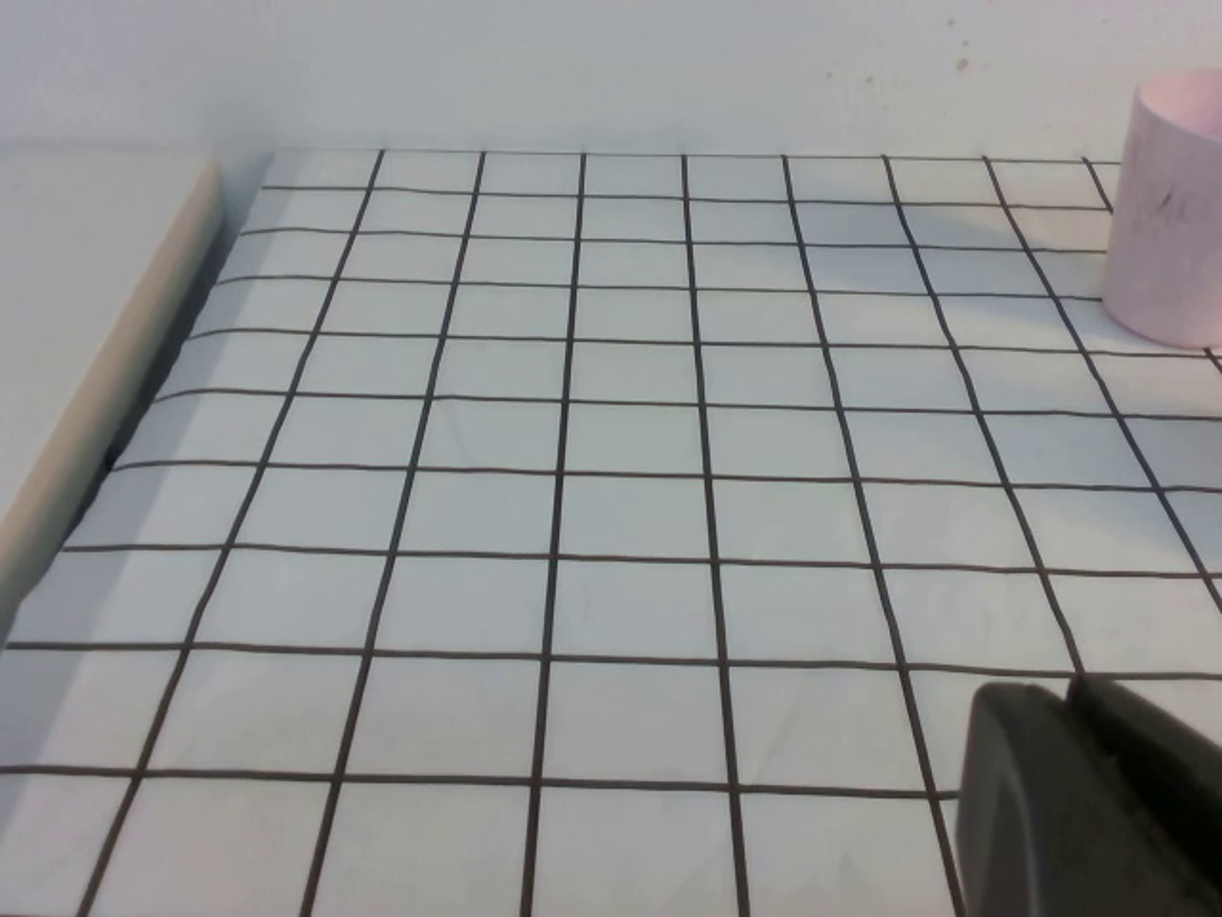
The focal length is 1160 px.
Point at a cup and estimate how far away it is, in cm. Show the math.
Pixel: (1169, 213)
Edges: (1161, 75), (1161, 344)
Apparent size = 344 - 75 = 269 px
Real size ~ 10.3 cm
Distance = focal length * real size / apparent size = 1160 * 10.3 / 269 = 44.4 cm
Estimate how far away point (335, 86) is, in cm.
57.9
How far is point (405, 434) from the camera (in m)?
0.41
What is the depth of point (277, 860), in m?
0.28
